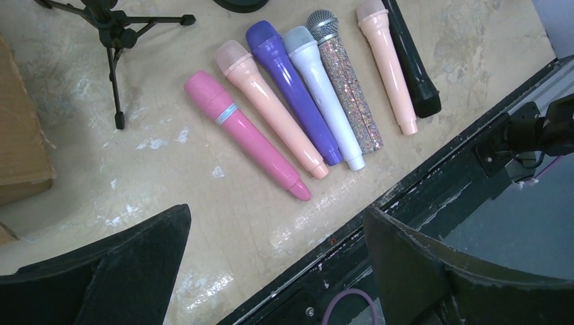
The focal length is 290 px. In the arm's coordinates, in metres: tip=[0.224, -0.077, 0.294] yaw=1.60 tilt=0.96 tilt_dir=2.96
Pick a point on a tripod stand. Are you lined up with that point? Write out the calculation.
Tripod stand: pixel (118, 37)
Where the gripper would land if lowered straight down: (228, 196)
Gap right in the image ≈ -0.131 m
Gap up in the image ≈ 0.178 m
Image right, in the arm's axes = (cos(yaw), sin(yaw)) = (cos(1.60), sin(1.60)) = (-0.029, 1.000)
Image up, in the arm's axes = (-sin(yaw), cos(yaw)) = (-1.000, -0.029)
Move = gap right · image right + gap up · image up = -0.131 · (-0.029, 1.000) + 0.178 · (-1.000, -0.029) = (-0.174, -0.136) m
Target = tip + move = (0.224, -0.077) + (-0.174, -0.136) = (0.050, -0.213) m
Length of the move = √((-0.174)² + (-0.136)²) = 0.221 m
Lined up (within 0.02 m)? 0.221 ≥ 0.02, so no
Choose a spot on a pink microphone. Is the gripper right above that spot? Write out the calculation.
Pink microphone: pixel (210, 96)
Where the gripper would land if lowered straight down: (228, 196)
Gap right in the image ≈ -0.030 m
Gap up in the image ≈ 0.130 m
Image right, in the arm's axes = (cos(yaw), sin(yaw)) = (cos(1.60), sin(1.60)) = (-0.029, 1.000)
Image up, in the arm's axes = (-sin(yaw), cos(yaw)) = (-1.000, -0.029)
Move = gap right · image right + gap up · image up = -0.030 · (-0.029, 1.000) + 0.130 · (-1.000, -0.029) = (-0.129, -0.034) m
Target = tip + move = (0.224, -0.077) + (-0.129, -0.034) = (0.095, -0.111) m
Length of the move = √((-0.129)² + (-0.034)²) = 0.133 m
Lined up (within 0.02 m)? 0.133 ≥ 0.02, so no
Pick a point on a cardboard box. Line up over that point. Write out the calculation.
Cardboard box: pixel (26, 172)
Where the gripper would land if lowered straight down: (228, 196)
Gap right in the image ≈ -0.192 m
Gap up in the image ≈ 0.025 m
Image right, in the arm's axes = (cos(yaw), sin(yaw)) = (cos(1.60), sin(1.60)) = (-0.029, 1.000)
Image up, in the arm's axes = (-sin(yaw), cos(yaw)) = (-1.000, -0.029)
Move = gap right · image right + gap up · image up = -0.192 · (-0.029, 1.000) + 0.025 · (-1.000, -0.029) = (-0.019, -0.193) m
Target = tip + move = (0.224, -0.077) + (-0.019, -0.193) = (0.205, -0.270) m
Length of the move = √((-0.019)² + (-0.193)²) = 0.194 m
Lined up already (within 0.02 m)? 0.194 ≥ 0.02, so no
